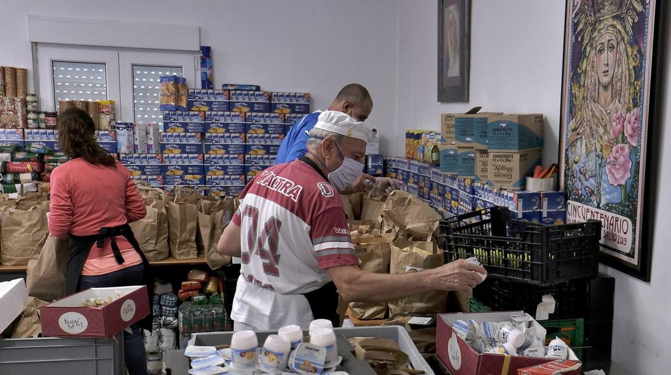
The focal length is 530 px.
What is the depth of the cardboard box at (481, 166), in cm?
304.7
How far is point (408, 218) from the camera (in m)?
3.117
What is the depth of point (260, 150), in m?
5.789
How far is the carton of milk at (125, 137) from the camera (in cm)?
549.2
